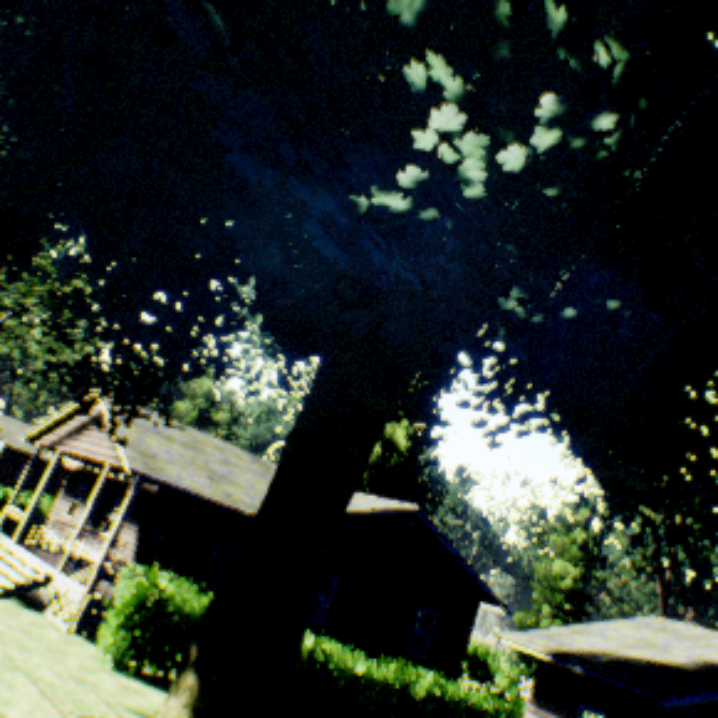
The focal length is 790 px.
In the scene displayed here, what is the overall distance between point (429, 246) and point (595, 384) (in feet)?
9.46

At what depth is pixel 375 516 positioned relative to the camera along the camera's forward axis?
29.2 m

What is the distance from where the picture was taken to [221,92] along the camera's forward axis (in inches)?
238

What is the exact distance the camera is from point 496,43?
652 cm

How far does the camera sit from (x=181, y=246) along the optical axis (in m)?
12.3

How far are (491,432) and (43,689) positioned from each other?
12.7 metres

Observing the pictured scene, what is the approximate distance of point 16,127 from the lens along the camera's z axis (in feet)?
38.4

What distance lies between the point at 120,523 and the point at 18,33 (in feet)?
58.5

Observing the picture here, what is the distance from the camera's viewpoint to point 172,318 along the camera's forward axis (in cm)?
1299

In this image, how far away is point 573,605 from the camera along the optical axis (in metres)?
66.1

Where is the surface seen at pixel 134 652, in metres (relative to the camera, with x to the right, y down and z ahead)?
(-5.58, 7.28, 21.64)

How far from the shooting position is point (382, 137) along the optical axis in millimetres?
8539

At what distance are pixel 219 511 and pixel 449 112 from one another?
85.6ft

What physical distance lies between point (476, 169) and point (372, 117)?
303 cm

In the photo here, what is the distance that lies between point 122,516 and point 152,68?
17.2 meters

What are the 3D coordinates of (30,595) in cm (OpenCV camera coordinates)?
(-1001, 710, 2640)

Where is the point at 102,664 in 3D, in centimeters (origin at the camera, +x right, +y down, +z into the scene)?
(-607, 721, 2066)

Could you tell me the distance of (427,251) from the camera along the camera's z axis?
22.7 feet
